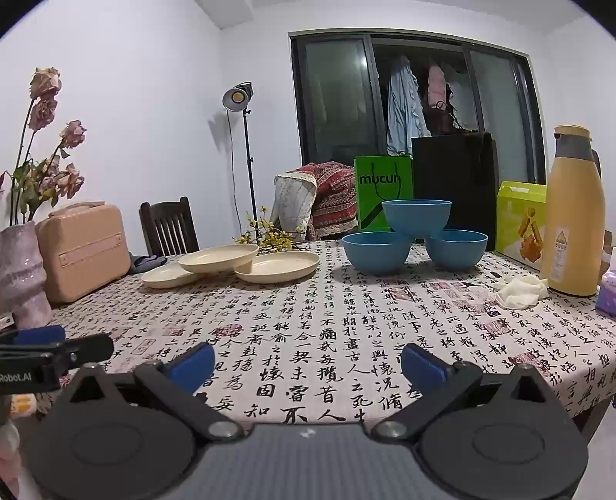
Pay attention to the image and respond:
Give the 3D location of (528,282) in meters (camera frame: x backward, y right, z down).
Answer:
(-0.389, 0.377, 0.008)

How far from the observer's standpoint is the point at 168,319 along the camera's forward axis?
461 millimetres

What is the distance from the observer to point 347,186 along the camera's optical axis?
4.596 feet

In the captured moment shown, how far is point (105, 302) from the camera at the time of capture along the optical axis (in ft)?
1.875

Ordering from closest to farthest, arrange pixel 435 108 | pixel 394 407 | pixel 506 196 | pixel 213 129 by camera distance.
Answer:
pixel 394 407 → pixel 506 196 → pixel 213 129 → pixel 435 108

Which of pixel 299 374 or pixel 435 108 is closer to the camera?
pixel 299 374

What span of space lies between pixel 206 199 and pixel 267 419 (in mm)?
1833

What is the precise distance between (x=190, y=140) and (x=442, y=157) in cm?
151.3

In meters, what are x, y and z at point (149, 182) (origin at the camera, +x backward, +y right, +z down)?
(-1.167, -0.768, -0.458)

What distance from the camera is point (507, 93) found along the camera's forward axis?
1.830 m

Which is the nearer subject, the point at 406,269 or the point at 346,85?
the point at 406,269

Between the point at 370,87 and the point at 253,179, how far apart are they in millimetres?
1266

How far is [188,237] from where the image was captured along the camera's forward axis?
1.469 metres

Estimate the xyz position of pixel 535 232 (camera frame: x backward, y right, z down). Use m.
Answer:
(-0.499, 0.519, -0.103)

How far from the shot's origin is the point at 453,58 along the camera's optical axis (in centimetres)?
199.3

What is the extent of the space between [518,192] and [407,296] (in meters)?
0.437

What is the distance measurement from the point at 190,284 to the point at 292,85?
2.051 meters

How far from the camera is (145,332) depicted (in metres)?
0.414

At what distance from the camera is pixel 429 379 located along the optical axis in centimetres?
9.6

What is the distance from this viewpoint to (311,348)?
34.4cm

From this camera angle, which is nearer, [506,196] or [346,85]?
[506,196]

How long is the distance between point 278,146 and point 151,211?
1.281m

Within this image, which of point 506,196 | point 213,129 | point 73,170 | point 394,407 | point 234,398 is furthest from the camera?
point 213,129
